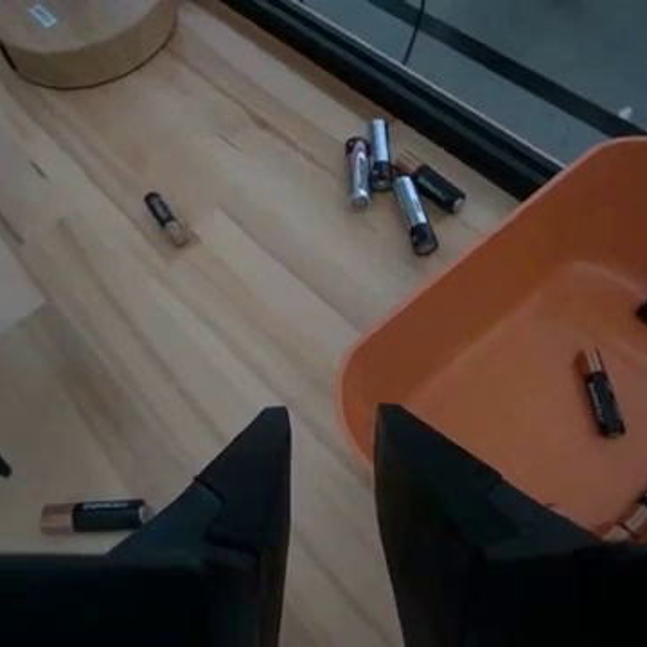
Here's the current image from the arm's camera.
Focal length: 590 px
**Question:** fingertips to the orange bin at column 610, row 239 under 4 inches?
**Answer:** No.

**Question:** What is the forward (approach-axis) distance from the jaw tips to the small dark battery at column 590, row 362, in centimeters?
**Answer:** Still 16.4 centimeters.

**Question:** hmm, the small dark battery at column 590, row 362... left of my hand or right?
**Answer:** Looks like right.

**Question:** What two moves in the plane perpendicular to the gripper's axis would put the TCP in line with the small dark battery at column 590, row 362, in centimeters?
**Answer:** Move the gripper 14.9 centimeters right and 6.1 centimeters down.

